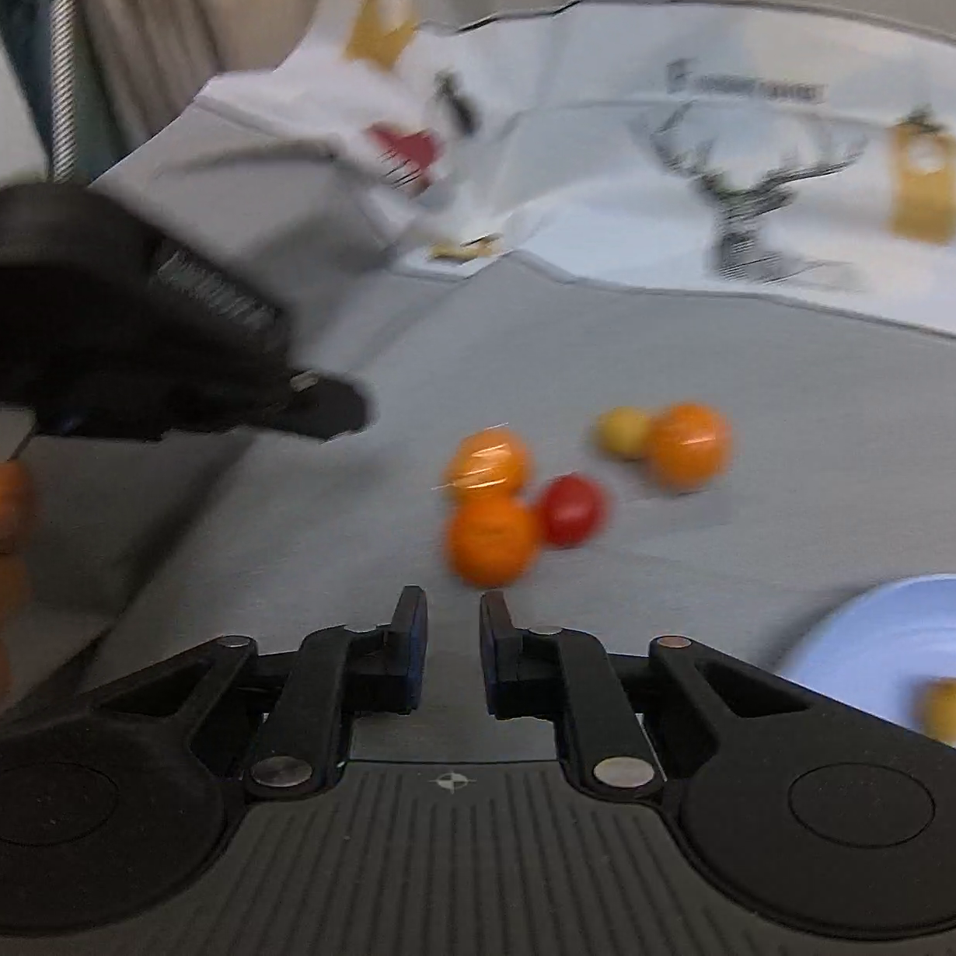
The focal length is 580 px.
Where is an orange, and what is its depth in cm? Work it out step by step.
Pixel: (491, 536)
Edges: (446, 541), (539, 541)
Size in the image = 539 - 446 = 93 px
Actual size ~ 3.8 cm
Distance = focal length * actual size / size in the image = 580 * 3.8 / 93 = 23.7 cm
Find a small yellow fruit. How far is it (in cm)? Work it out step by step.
Pixel: (621, 431)
Edges: (617, 457), (626, 407)
Size in the image = sqrt((626 - 617)**2 + (457 - 407)**2) = 51 px
Actual size ~ 2.4 cm
Distance = focal length * actual size / size in the image = 580 * 2.4 / 51 = 27.3 cm
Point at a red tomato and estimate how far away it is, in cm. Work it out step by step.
Pixel: (573, 501)
Edges: (566, 474), (580, 542)
Size in the image = sqrt((580 - 566)**2 + (542 - 474)**2) = 69 px
Actual size ~ 2.9 cm
Distance = focal length * actual size / size in the image = 580 * 2.9 / 69 = 24.4 cm
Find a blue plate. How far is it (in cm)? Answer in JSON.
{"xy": [906, 634], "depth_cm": 17.1}
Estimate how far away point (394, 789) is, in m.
0.053
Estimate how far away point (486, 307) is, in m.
0.368
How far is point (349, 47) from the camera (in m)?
0.375
